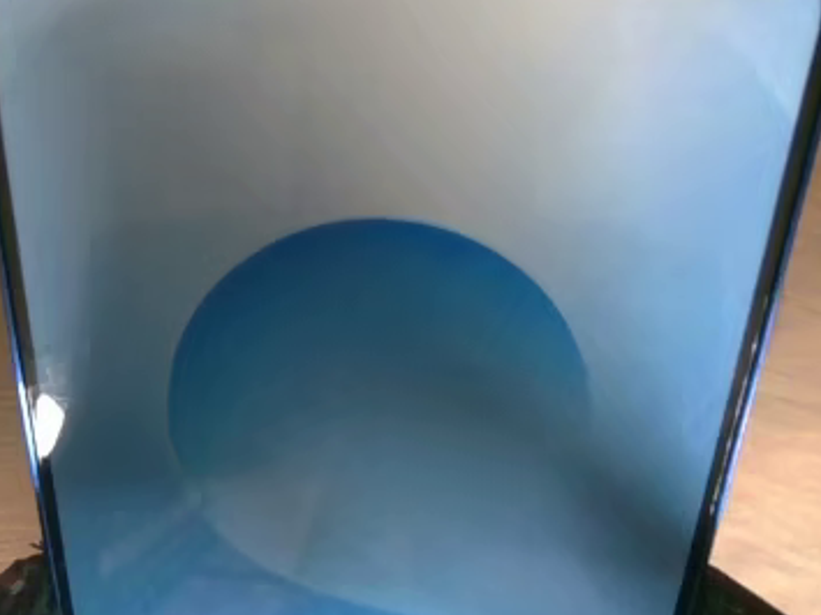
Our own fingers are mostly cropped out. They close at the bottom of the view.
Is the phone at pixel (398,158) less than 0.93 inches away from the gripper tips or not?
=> No.
